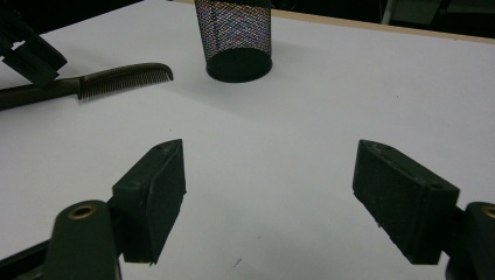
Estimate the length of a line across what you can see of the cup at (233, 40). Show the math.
Real size ≈ 7.5 cm
Opposite edges: (202, 41), (269, 40)
Apparent size = √((269 − 202)² + (41 − 40)²) = 67 px
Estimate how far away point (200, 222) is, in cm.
17.0
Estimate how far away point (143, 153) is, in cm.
21.9
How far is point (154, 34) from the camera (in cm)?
42.4
